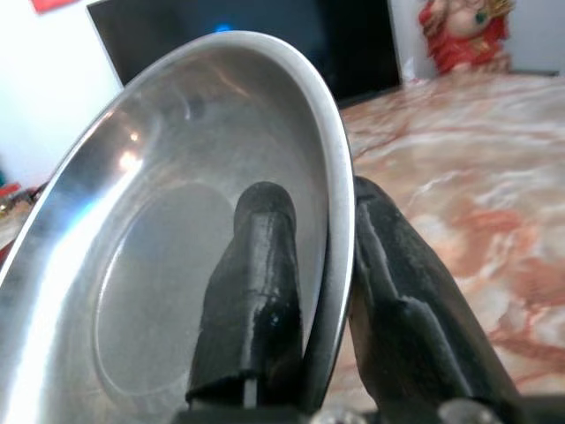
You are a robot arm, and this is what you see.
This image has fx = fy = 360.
The plate at column 167, row 246 — depth?
[a] 11.2 centimetres [b] 16.4 centimetres
Answer: b
Point column 259, row 166 — depth?
[a] 27.7 centimetres [b] 14.1 centimetres
Answer: b
Point column 520, row 140 — depth?
[a] 42.8 centimetres [b] 79.7 centimetres
Answer: a
Point column 497, row 117 — depth?
[a] 51.7 centimetres [b] 78.3 centimetres [c] 22.6 centimetres [d] 34.2 centimetres
Answer: a
